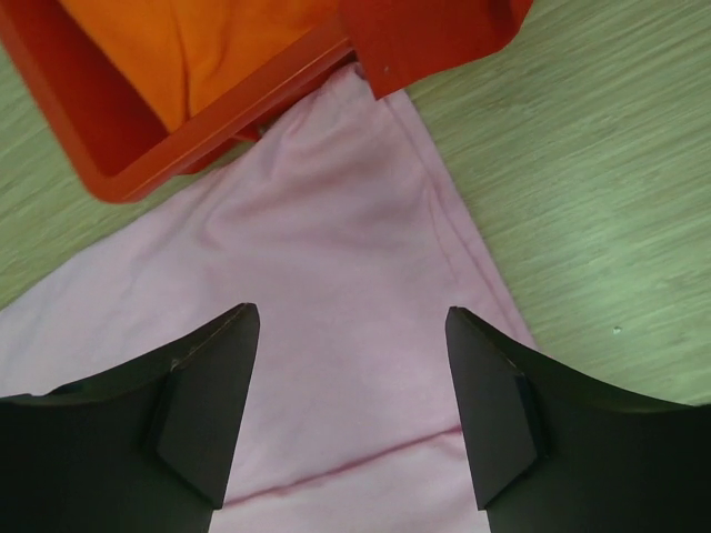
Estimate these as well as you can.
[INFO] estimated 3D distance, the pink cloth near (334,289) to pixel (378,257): 36 mm.
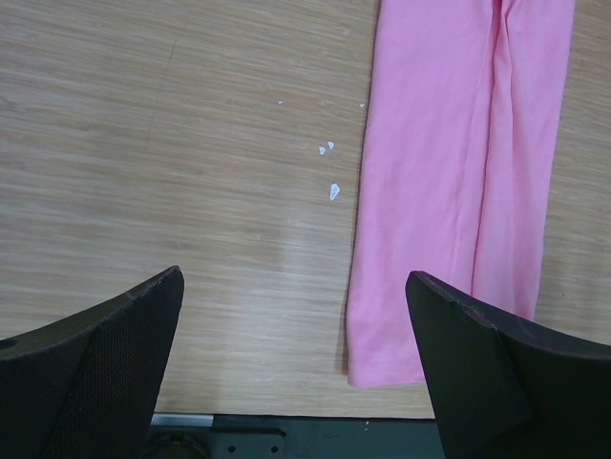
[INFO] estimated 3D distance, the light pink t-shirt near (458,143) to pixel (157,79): 302 mm.
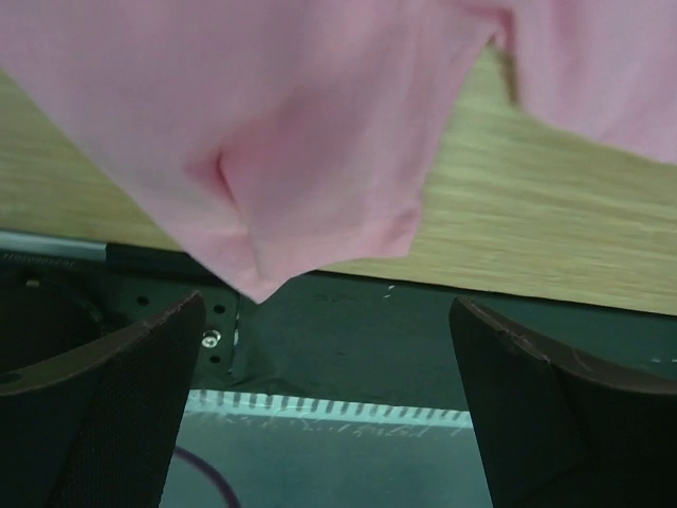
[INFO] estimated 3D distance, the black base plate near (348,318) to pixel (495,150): 124 mm.
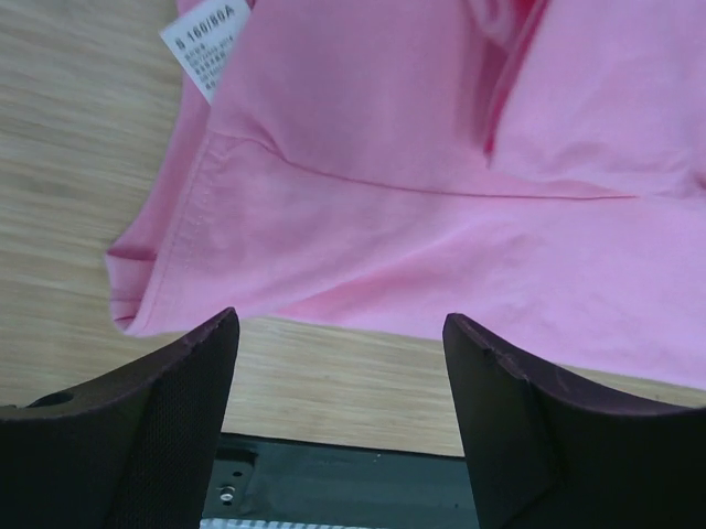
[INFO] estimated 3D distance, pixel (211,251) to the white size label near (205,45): 88 mm.
